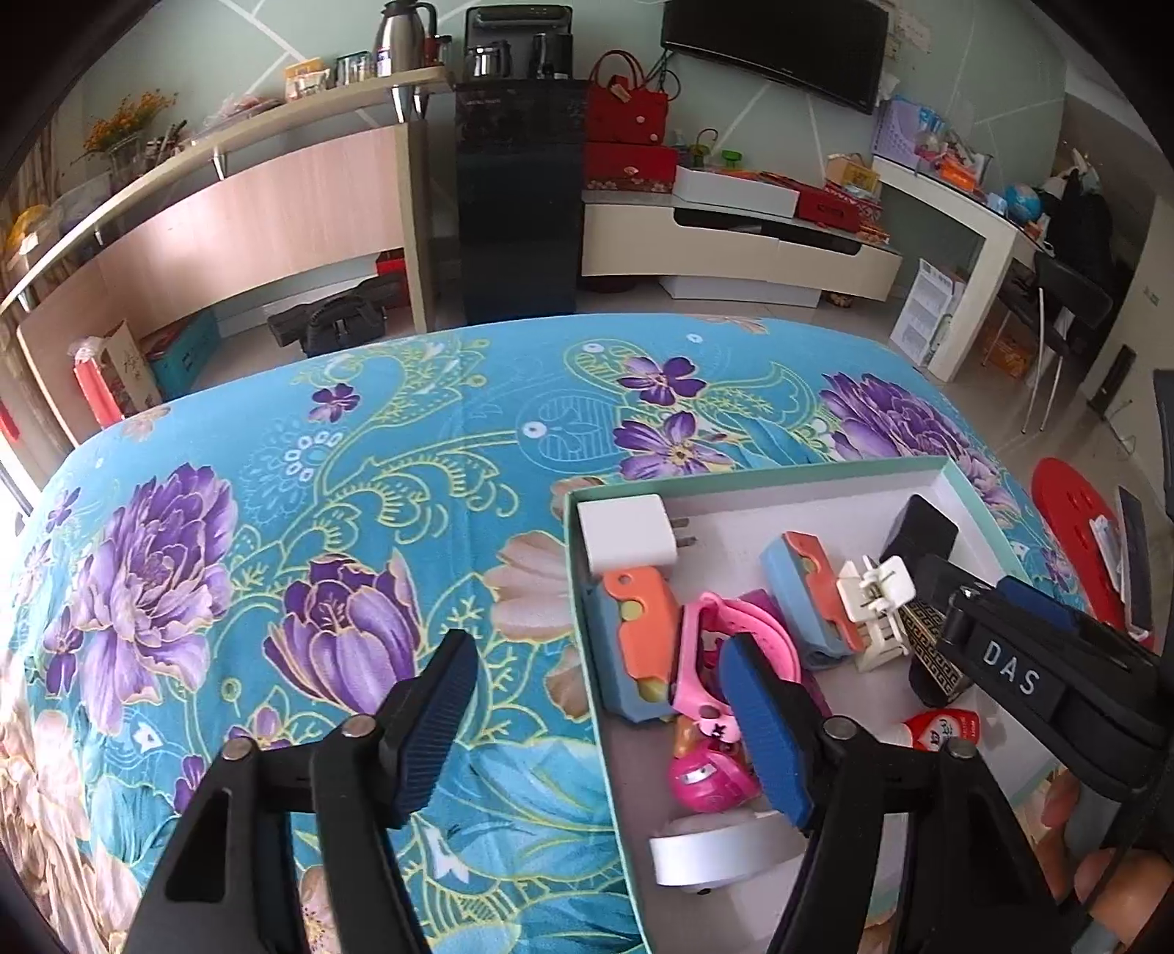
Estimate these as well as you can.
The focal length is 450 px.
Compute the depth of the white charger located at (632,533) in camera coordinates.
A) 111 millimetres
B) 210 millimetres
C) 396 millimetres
B) 210 millimetres
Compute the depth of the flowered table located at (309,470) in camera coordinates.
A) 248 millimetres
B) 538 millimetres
A) 248 millimetres
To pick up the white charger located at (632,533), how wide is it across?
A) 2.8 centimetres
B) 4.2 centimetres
B) 4.2 centimetres
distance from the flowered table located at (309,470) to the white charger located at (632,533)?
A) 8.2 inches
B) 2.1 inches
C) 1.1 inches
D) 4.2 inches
A) 8.2 inches
